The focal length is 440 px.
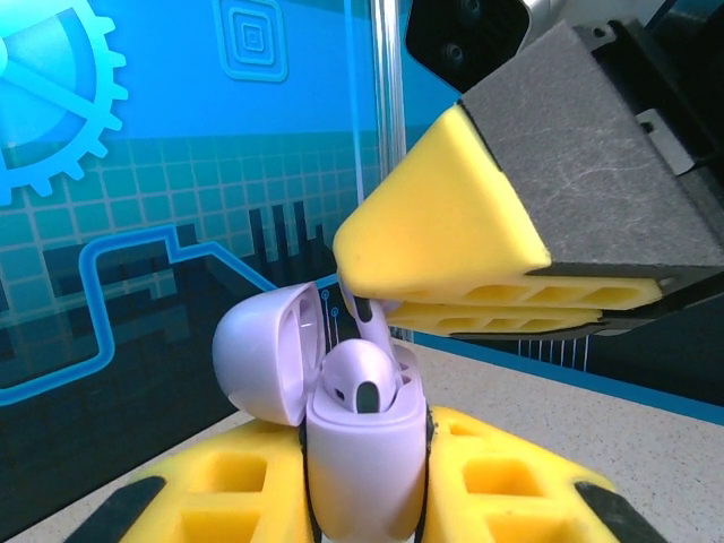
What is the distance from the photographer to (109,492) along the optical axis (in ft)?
1.70

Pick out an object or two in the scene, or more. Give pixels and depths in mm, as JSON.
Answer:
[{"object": "purple charging case", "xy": [364, 454], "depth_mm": 68}]

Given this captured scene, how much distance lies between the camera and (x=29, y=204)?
45.1cm

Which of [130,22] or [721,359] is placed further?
[721,359]

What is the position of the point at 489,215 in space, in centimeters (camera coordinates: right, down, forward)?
(2.1, -0.9, 7.3)

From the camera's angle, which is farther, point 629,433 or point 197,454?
point 629,433

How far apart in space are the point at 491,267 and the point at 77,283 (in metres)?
0.54

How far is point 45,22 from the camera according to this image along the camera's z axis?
1.460 ft

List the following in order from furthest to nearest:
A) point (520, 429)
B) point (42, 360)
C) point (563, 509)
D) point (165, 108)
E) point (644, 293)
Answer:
1. point (520, 429)
2. point (165, 108)
3. point (42, 360)
4. point (644, 293)
5. point (563, 509)

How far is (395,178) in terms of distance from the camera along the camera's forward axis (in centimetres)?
8.4

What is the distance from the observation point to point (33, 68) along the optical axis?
441 millimetres

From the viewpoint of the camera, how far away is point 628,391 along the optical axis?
25.76 inches

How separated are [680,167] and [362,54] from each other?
79.6 cm

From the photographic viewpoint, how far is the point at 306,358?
0.08 meters

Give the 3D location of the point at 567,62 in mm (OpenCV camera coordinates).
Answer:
(39, -39, 82)

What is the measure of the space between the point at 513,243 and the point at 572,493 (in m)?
0.04

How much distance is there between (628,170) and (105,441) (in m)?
0.62

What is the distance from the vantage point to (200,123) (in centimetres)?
58.0
